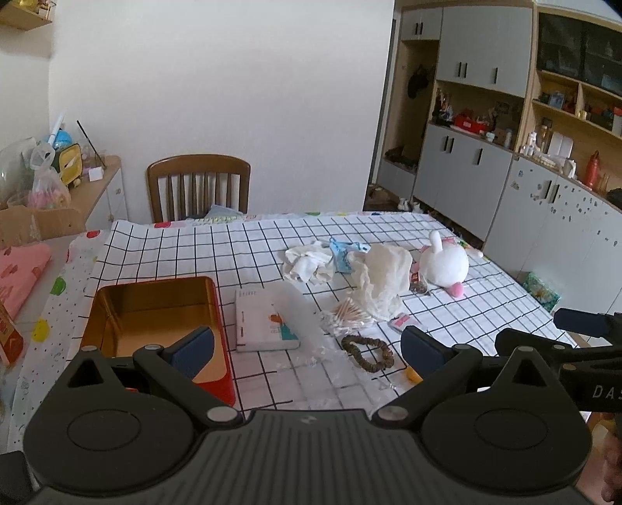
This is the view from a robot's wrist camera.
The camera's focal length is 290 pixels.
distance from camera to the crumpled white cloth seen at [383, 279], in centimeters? 45.3 centimetres.
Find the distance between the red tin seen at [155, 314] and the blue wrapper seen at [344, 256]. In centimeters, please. 36.5 centimetres.
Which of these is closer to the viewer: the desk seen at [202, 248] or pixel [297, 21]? The desk seen at [202, 248].
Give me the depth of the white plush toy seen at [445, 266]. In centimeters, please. 50.7 centimetres.
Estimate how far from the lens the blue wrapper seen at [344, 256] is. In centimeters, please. 57.7 centimetres.
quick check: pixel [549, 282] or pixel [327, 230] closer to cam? Pixel [327, 230].
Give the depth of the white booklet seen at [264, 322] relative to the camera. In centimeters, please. 38.9 centimetres.
